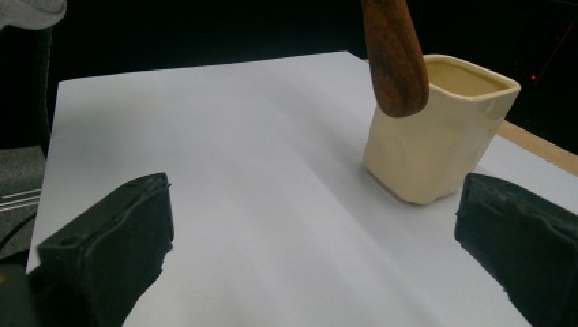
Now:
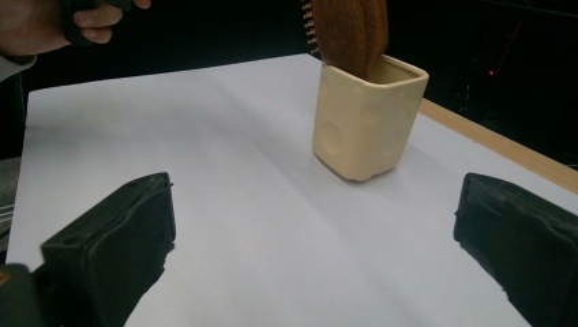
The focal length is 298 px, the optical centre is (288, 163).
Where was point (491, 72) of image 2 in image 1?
[533, 77]
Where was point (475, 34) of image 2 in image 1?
[520, 35]
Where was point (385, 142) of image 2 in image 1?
[458, 162]
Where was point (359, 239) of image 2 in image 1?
[425, 277]
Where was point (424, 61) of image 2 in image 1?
hidden
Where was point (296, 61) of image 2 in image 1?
[336, 59]
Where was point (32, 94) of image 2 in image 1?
[62, 84]
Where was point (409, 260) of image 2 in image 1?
[490, 311]
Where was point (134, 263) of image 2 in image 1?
on the gripper
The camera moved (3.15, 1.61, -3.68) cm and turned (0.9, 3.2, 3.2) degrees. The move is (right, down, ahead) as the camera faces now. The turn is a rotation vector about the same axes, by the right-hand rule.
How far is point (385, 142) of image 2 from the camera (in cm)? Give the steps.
In image 1: (458, 162)
Lens distortion: small
With the camera's turn undone = (458, 162) rotated by (-0.9, -3.2, -3.2) degrees = (436, 158)
Shift in x = 436 - 385 = 51 px
Pixels from centre = 436 - 288 = 148 px
Depth = (focal length * move right - pixels from centre * move ahead) / shift = (298 * 3.15 - 148 * (-3.68)) / 51 = (938.7 - (-544.64)) / 51 = 1483.34 / 51 = 29.1 cm
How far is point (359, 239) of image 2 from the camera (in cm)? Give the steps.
In image 1: (425, 277)
Lens distortion: small
With the camera's turn undone = (425, 277) rotated by (-0.9, -3.2, -3.2) degrees = (412, 272)
Shift in x = 412 - 359 = 53 px
Pixels from centre = 412 - 288 = 124 px
Depth = (focal length * move right - pixels from centre * move ahead) / shift = (298 * 3.15 - 124 * (-3.68)) / 53 = (938.7 - (-456.32)) / 53 = 1395.02 / 53 = 26.3 cm
